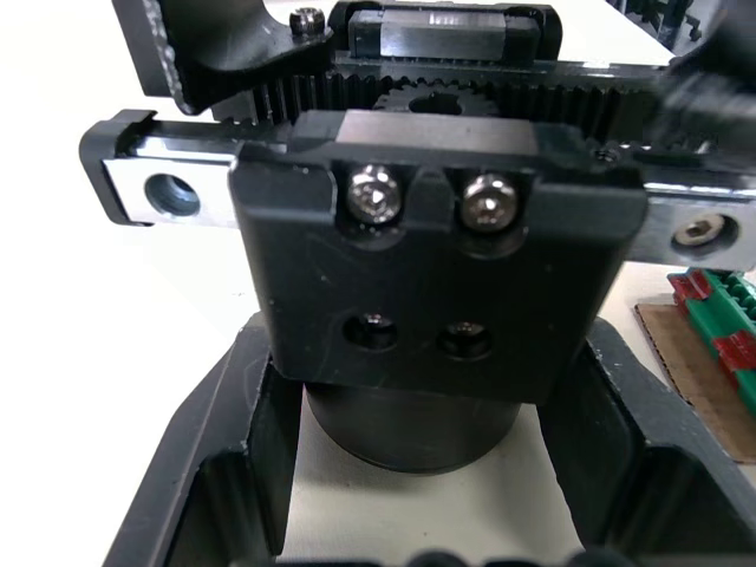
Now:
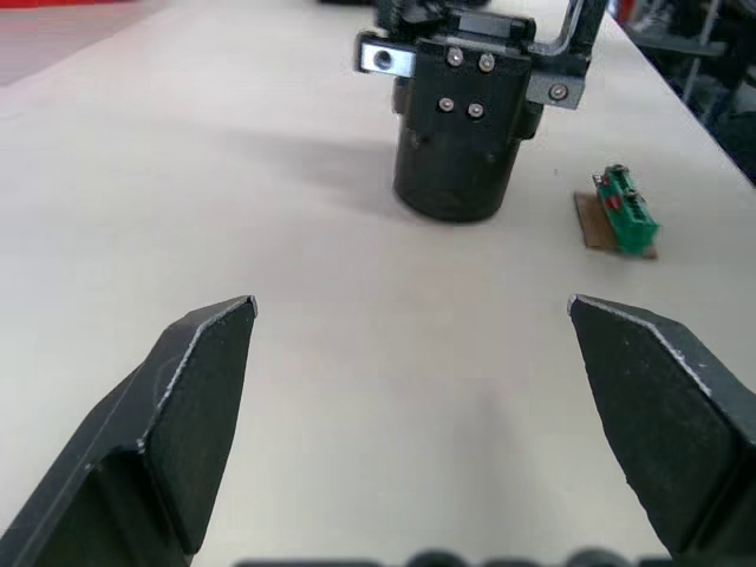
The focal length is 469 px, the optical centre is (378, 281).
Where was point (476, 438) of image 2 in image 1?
out of view
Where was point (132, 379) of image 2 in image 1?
on the gripper
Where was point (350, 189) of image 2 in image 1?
hidden
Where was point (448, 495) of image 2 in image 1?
out of view
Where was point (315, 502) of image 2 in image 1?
out of view
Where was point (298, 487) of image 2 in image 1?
out of view
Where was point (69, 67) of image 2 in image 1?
out of view
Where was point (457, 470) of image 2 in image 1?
out of view
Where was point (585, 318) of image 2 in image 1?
on the gripper
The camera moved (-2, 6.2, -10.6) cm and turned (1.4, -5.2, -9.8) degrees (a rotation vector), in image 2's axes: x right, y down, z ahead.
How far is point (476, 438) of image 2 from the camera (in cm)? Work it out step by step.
In image 1: out of view, so can't triangulate
Depth by eye ≈ 12.2 cm
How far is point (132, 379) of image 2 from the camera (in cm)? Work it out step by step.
In image 1: it moves with the camera, so can't triangulate
Depth by eye ≈ 6.6 cm
